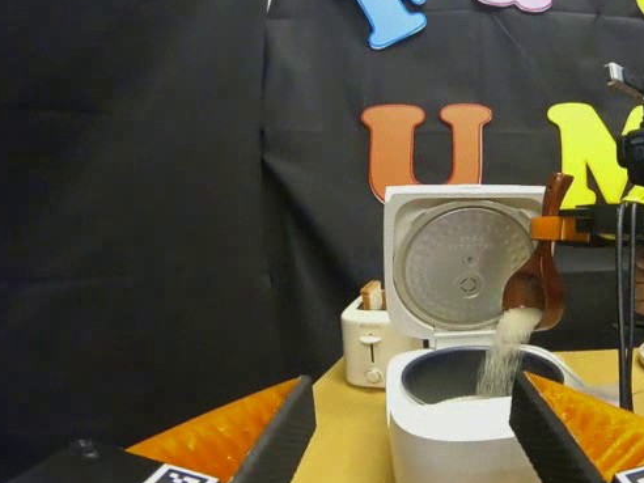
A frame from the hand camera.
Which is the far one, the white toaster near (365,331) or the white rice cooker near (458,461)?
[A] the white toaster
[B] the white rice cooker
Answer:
A
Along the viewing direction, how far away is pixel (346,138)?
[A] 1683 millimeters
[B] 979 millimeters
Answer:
B
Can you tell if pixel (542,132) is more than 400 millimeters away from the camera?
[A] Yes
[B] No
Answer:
A
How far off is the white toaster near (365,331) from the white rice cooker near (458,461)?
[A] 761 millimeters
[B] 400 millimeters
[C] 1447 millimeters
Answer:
B
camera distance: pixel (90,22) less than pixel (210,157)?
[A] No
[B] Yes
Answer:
B
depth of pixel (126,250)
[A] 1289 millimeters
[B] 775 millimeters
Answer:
B
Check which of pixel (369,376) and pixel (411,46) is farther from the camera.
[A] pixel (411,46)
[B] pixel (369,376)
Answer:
A
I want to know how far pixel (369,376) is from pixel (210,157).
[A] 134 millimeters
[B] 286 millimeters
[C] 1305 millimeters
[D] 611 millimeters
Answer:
D
